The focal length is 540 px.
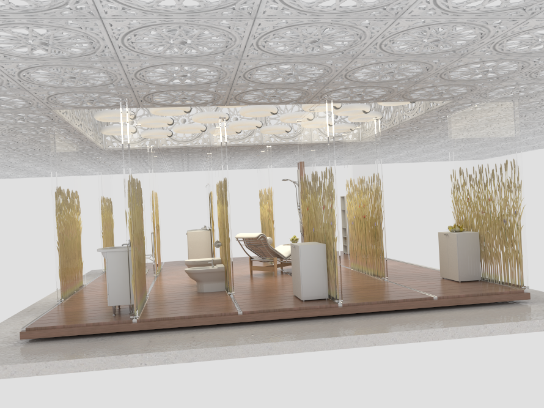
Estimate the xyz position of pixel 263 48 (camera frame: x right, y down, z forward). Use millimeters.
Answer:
(-87, -1523, 5312)

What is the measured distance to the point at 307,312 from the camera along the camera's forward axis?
662 centimetres

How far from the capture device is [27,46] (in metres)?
4.89

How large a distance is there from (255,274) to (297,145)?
4426 mm

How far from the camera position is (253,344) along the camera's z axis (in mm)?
5584

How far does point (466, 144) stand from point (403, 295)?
8.97 ft

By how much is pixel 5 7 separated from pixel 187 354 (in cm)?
351

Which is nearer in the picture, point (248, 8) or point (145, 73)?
point (248, 8)

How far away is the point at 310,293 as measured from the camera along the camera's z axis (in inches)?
278

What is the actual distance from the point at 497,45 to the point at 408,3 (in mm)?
1819

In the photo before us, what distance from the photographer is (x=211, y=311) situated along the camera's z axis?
664 cm

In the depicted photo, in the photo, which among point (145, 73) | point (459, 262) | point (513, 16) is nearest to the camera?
point (513, 16)

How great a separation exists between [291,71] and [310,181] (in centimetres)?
196

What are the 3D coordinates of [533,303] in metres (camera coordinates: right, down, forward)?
(3.39, 1.28, 7.06)

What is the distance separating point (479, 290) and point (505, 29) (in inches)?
140

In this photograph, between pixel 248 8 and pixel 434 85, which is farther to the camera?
pixel 434 85

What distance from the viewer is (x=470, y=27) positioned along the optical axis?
5029 millimetres

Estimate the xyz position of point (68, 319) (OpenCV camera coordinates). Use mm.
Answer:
(-2487, 1409, 6560)

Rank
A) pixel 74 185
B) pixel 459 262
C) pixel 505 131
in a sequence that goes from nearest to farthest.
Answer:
pixel 505 131, pixel 459 262, pixel 74 185

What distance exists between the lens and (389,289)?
25.5 ft

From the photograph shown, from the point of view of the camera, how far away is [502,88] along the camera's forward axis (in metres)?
7.92

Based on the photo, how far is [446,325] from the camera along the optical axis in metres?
6.01

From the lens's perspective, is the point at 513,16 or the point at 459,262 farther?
the point at 459,262
